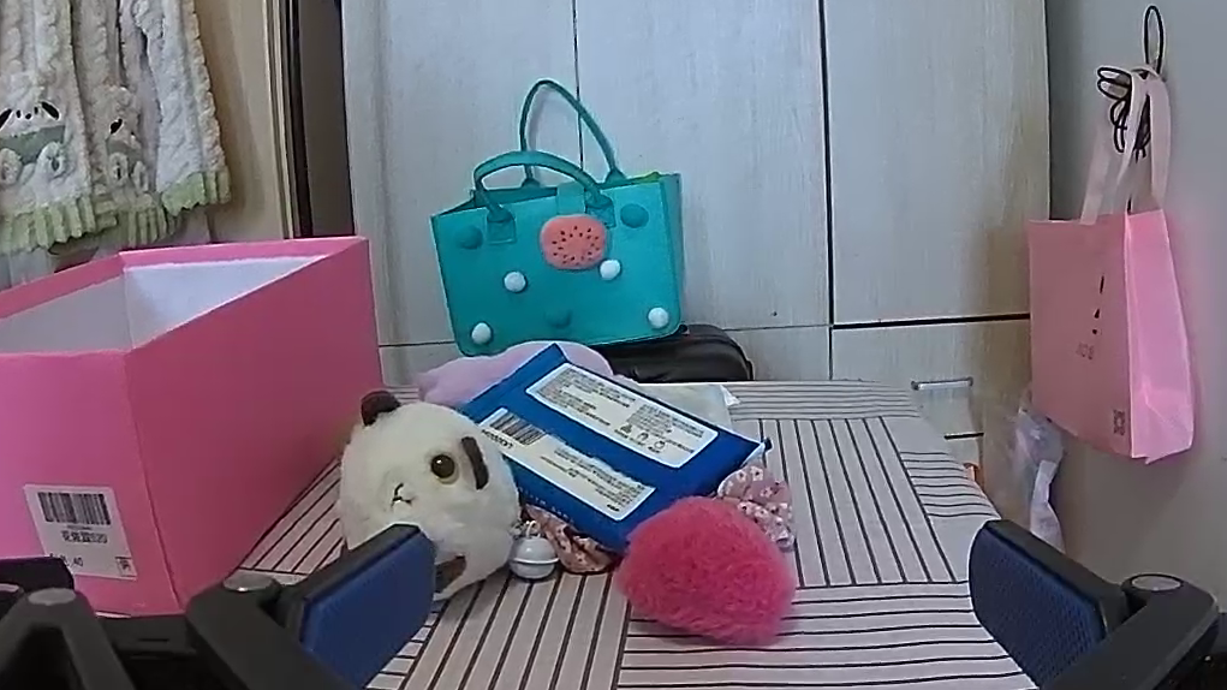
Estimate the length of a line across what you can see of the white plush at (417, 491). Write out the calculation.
Real span ~ 6.9 cm
Opposite edges: (341, 461), (514, 529)
Apparent span = sqrt((514 - 341)**2 + (529 - 461)**2) = 186 px
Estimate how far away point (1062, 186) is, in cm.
123.9
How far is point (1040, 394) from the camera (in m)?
1.120
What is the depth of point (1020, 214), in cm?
127.7
